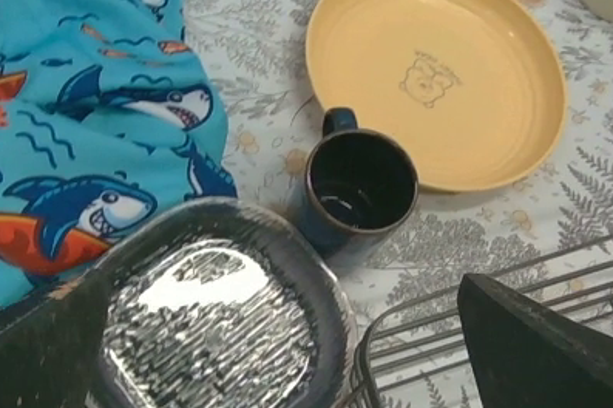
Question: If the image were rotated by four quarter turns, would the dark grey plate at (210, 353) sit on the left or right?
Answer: left

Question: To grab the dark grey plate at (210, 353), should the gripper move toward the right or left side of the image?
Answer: left

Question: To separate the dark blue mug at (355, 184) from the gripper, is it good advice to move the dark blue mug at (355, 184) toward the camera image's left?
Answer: no

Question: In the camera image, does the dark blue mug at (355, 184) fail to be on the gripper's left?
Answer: yes

